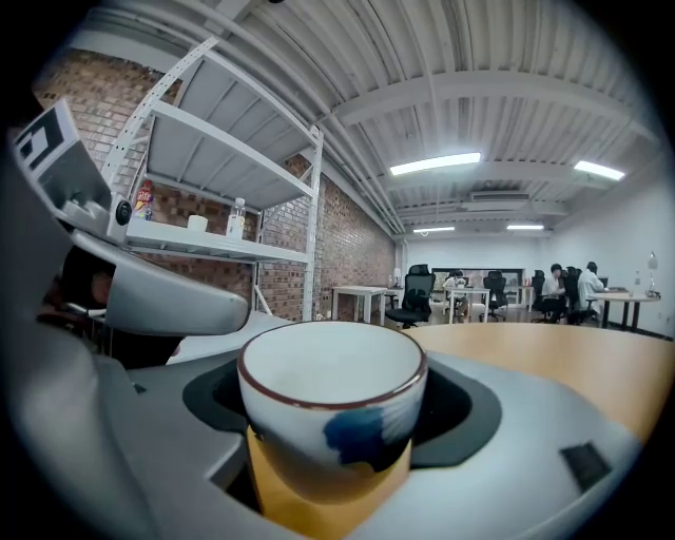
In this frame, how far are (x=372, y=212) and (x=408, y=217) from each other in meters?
1.07

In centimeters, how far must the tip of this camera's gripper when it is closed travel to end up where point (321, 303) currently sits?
183.9

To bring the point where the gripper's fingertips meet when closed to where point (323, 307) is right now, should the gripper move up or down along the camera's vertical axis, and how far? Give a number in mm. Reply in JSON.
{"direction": "down", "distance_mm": 415}

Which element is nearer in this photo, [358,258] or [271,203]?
[271,203]

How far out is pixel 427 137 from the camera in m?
1.62

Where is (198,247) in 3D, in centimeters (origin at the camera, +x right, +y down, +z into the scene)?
(-49.0, -7.9, 45.9)

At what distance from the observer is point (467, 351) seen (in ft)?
0.93

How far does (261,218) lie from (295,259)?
65.7 centimetres

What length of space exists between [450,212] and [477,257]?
1.45 meters

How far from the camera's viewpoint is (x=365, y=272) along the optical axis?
310.0 centimetres

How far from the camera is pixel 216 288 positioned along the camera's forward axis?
0.08m

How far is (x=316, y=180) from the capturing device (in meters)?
0.93

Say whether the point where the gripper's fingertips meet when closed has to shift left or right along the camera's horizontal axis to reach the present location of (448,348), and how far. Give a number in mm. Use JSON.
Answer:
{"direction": "right", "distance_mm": 279}

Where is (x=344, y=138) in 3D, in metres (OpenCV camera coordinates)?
(0.085, -1.490, 1.510)

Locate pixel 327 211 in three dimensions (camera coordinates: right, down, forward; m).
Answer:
(-0.123, -0.762, 2.008)

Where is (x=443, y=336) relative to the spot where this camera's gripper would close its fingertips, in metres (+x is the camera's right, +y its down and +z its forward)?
(0.314, 0.141, 0.282)

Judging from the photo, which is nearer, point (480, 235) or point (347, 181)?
point (347, 181)

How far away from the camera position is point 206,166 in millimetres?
566

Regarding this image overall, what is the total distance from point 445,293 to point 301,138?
3930 millimetres

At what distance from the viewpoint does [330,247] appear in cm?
208.1

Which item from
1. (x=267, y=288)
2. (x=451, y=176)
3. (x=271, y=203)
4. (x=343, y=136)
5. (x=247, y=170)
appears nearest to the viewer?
(x=247, y=170)

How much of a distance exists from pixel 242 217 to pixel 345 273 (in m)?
1.94

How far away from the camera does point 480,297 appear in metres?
3.13

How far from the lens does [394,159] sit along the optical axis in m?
2.19

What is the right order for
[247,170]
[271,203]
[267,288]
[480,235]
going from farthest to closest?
[480,235] > [267,288] > [271,203] > [247,170]

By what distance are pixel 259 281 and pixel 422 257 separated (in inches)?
169.01

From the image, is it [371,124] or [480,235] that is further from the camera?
[480,235]
